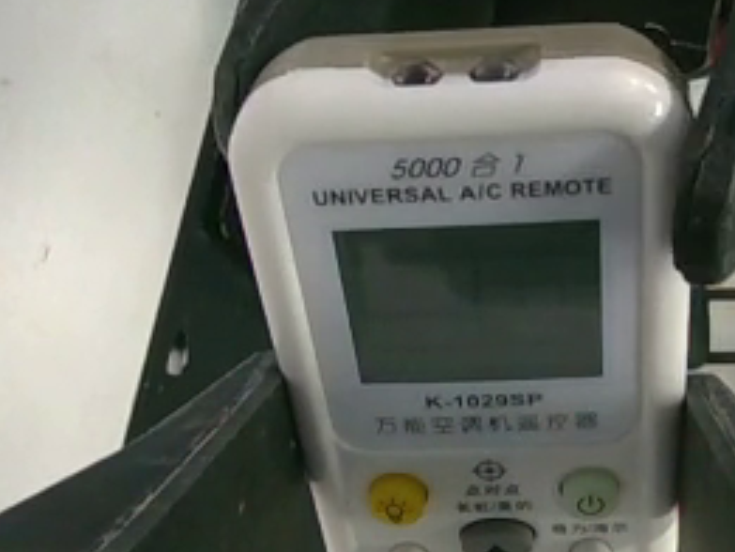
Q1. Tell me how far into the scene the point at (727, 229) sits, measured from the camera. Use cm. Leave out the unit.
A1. 10.9

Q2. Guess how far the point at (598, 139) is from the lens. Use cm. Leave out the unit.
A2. 11.1

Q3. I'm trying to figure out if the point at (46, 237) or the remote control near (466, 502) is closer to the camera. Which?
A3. remote control near (466, 502)

